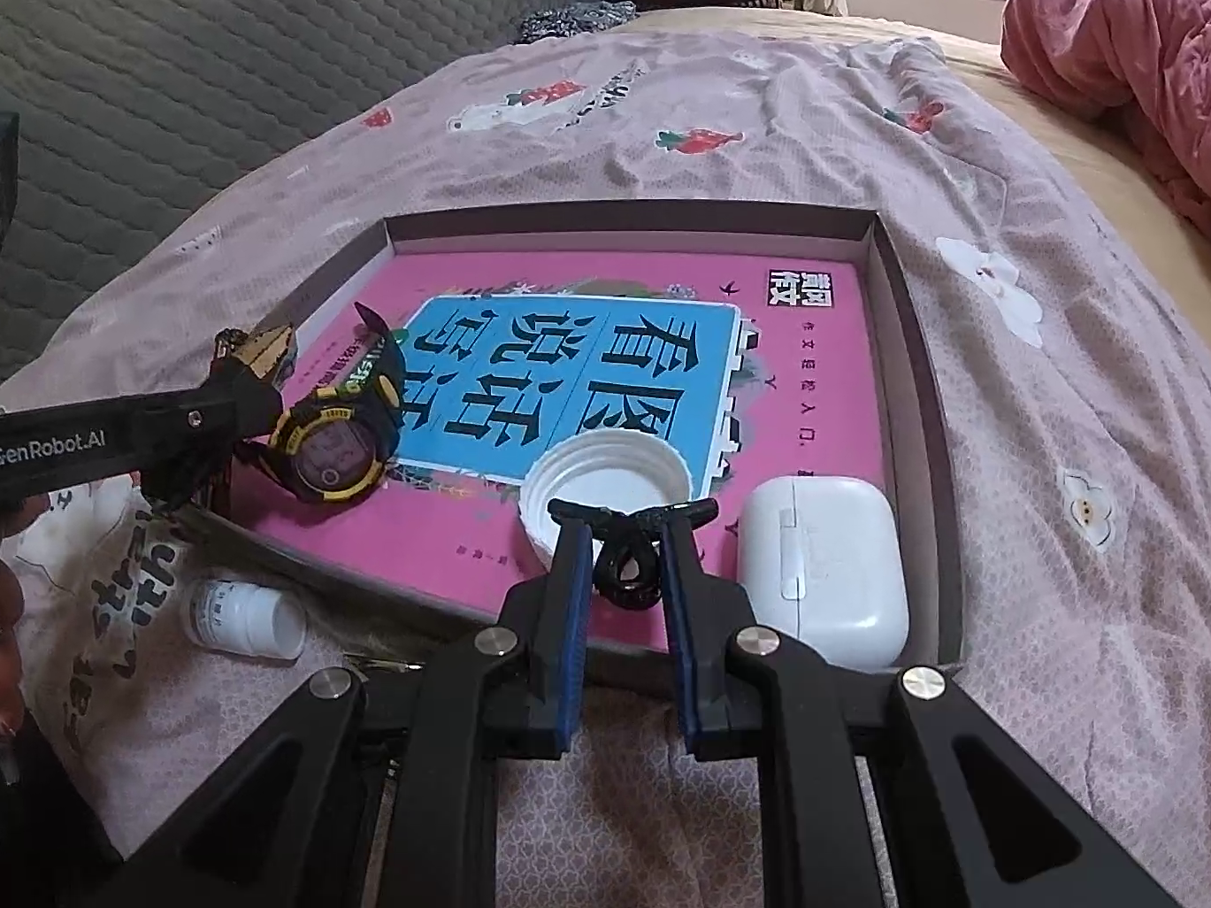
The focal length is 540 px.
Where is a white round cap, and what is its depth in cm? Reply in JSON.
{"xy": [622, 470], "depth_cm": 16.9}
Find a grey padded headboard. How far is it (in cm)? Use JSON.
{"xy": [248, 30], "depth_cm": 52.9}
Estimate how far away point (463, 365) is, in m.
0.235
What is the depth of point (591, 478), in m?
0.169
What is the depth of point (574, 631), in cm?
8.4
